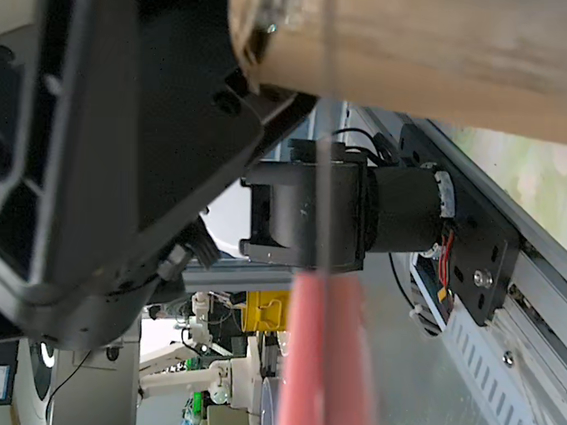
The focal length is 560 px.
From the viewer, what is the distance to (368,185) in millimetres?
395

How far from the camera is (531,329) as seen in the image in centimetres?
33.3

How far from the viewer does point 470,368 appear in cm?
40.1

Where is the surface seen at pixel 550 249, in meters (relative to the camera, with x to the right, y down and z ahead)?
(0.154, 0.020, 0.314)

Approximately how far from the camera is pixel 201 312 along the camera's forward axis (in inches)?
50.73

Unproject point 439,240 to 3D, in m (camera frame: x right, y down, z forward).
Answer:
(0.119, 0.020, 0.416)

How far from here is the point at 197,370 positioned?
138.1cm

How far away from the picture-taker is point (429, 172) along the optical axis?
1.408 ft

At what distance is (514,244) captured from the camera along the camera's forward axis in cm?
34.3

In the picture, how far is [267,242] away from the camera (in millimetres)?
376

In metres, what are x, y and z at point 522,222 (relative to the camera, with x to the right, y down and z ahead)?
(0.149, 0.006, 0.340)

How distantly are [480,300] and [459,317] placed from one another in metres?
0.045

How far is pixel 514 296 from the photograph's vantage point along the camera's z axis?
35.2 cm
